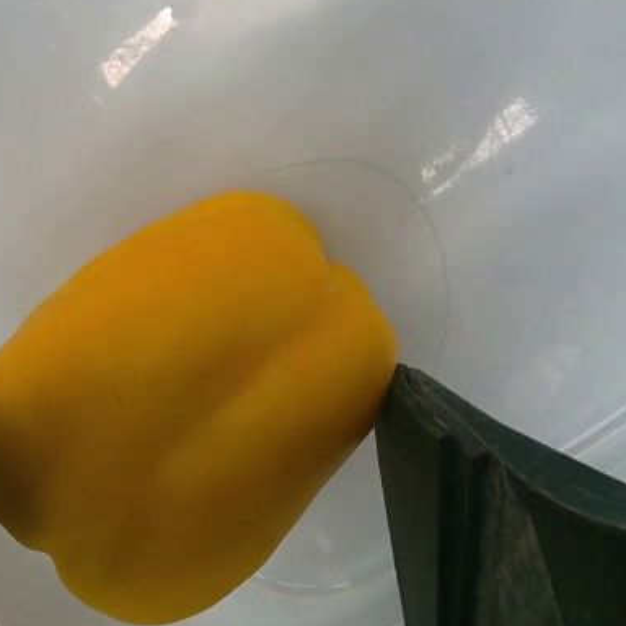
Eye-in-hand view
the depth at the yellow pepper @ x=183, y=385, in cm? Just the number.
12.1

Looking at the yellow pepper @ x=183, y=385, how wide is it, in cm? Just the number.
7.5

